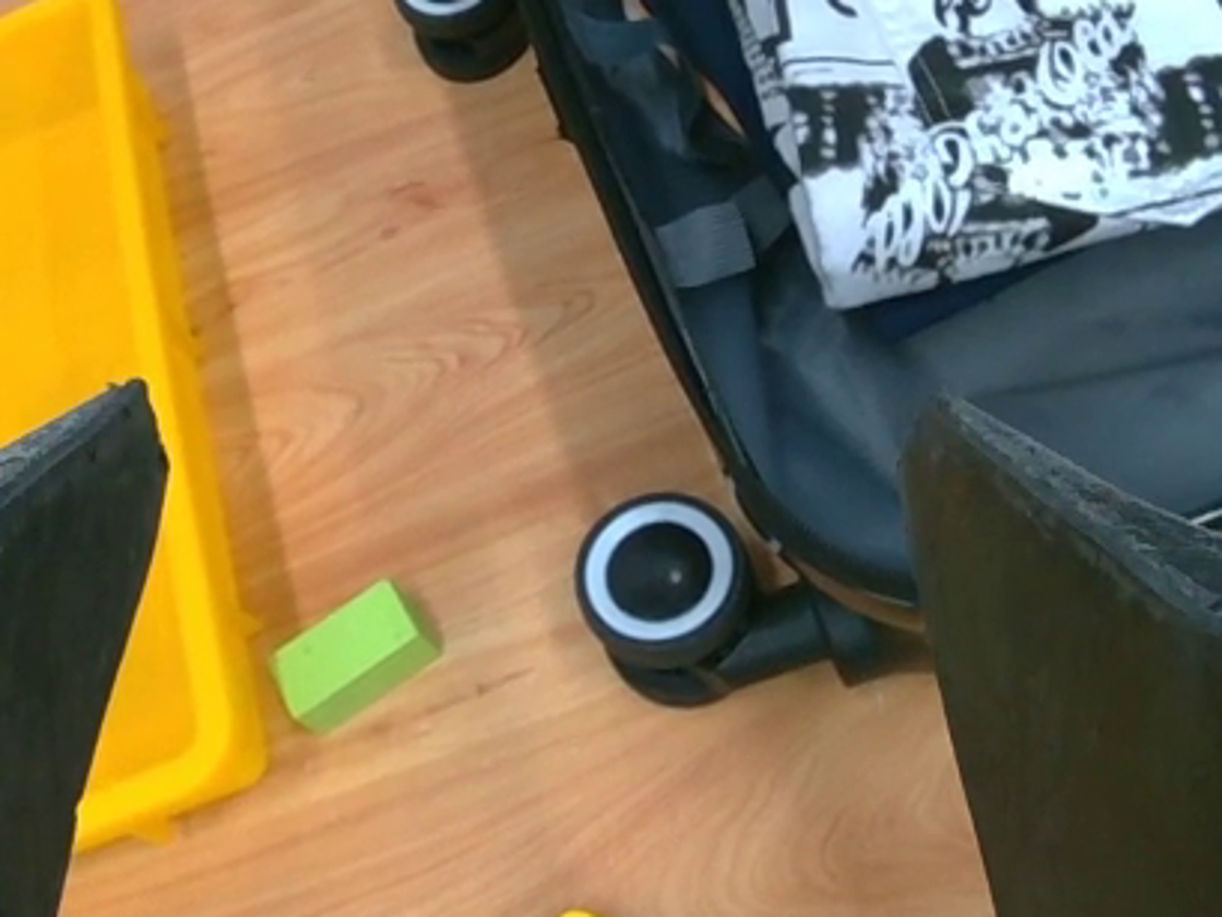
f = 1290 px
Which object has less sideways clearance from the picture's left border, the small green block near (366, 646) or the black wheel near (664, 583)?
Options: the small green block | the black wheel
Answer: the small green block
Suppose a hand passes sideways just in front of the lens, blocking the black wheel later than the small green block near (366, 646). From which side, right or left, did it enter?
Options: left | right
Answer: left
